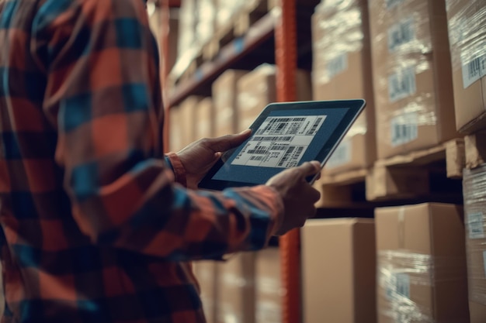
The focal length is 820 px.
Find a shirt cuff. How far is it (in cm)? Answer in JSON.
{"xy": [177, 168], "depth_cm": 120.8}
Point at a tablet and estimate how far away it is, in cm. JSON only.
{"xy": [284, 141], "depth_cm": 114.0}
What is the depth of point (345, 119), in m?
1.097
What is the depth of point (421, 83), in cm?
139.9
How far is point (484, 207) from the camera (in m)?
1.232
